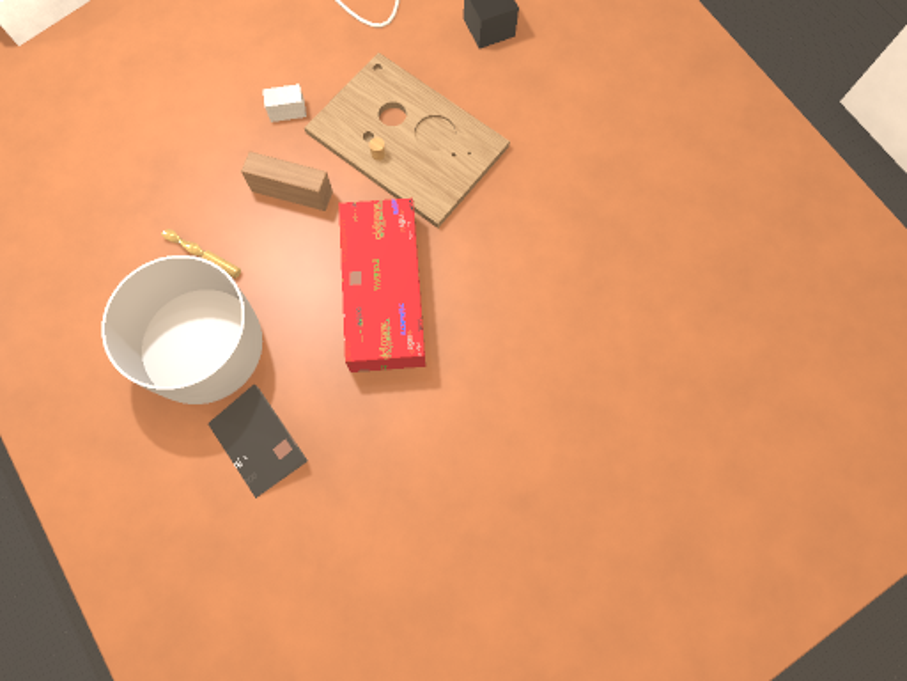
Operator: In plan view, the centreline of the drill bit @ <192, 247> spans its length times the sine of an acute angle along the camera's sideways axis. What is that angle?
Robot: about 62°
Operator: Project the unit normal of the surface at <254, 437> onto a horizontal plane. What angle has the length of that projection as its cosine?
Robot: about 71°
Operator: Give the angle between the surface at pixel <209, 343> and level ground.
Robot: about 0°
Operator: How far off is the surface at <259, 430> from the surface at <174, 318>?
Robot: about 166 millimeters
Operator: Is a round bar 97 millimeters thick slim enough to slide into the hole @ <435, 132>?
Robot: no
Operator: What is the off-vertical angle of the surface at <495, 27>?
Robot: about 0°
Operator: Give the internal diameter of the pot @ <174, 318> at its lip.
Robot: about 134 millimeters
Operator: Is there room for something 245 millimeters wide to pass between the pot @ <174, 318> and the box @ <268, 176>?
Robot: no
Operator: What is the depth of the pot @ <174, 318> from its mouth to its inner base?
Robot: about 81 millimeters
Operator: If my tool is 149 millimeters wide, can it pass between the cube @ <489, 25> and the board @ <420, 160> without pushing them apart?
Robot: no
